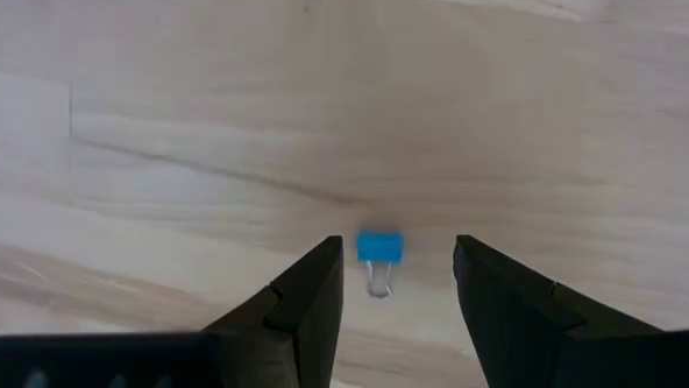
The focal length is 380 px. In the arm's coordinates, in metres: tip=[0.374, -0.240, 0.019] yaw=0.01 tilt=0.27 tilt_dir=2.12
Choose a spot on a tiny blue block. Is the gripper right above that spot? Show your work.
Tiny blue block: pixel (381, 248)
Where the gripper would land: (398, 234)
Error right in the image ~ -0.005 m
Error up in the image ~ -0.005 m
Image right, in the arm's axes = (cos(yaw), sin(yaw)) = (cos(0.01), sin(0.01)) = (1.000, 0.010)
Image up, in the arm's axes = (-sin(yaw), cos(yaw)) = (-0.010, 1.000)
Move = error right * image right + error up * image up = -0.005 * (1.000, 0.010) + (-0.005) * (-0.010, 1.000) = (-0.005, -0.005) m
New position = tip + move = (0.374, -0.240) + (-0.005, -0.005) = (0.369, -0.245) m
Length of the move = sqrt((-0.005)**2 + (-0.005)**2) = 0.007 m
Lined up (within 0.02 m)? 0.007 < 0.02, so yes
